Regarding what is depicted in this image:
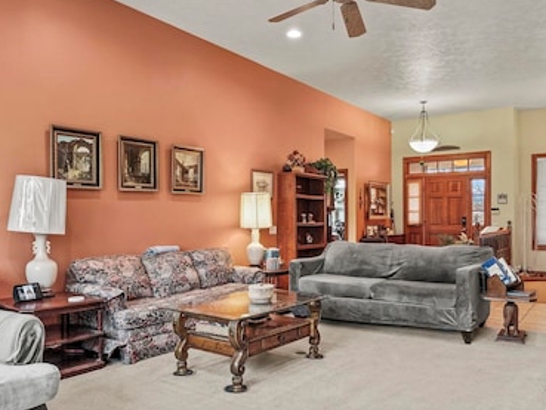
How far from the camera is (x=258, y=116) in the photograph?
22.1ft

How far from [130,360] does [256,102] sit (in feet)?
12.9

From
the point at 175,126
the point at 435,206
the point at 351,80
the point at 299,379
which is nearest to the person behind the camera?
the point at 299,379

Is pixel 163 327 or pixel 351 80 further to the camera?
pixel 351 80

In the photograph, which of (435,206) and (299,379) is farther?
(435,206)

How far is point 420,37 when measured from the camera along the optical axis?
18.7 feet

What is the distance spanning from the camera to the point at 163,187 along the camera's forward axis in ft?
17.7

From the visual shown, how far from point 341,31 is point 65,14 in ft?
9.09

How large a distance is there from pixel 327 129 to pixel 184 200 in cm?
349

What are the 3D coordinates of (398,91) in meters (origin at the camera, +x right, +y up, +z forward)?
(2.03, 1.82, 7.99)

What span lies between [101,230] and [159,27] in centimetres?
221

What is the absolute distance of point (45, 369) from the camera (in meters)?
2.20

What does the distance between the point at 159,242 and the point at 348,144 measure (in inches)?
191

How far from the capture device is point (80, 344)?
4128 mm

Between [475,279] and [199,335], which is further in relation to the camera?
[475,279]

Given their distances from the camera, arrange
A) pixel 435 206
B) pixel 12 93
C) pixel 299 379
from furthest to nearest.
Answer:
1. pixel 435 206
2. pixel 12 93
3. pixel 299 379

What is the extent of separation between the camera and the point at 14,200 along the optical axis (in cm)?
387

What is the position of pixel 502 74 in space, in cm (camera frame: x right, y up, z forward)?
(329, 186, 707)

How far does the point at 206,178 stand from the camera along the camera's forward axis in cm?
592

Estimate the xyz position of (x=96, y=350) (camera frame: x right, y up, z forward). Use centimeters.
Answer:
(-139, -116, 395)

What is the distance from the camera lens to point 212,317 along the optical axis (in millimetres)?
3373

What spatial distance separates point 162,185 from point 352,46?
9.23 feet

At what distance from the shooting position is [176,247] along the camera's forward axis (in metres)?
5.14
